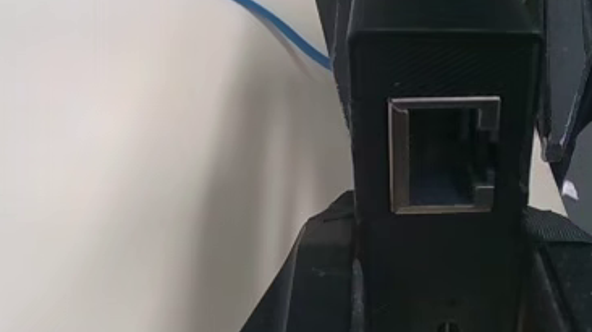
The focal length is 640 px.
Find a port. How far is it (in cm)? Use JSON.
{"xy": [444, 140], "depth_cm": 7.5}
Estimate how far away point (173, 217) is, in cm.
23.4
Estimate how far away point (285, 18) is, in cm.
38.5
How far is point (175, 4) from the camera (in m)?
0.36
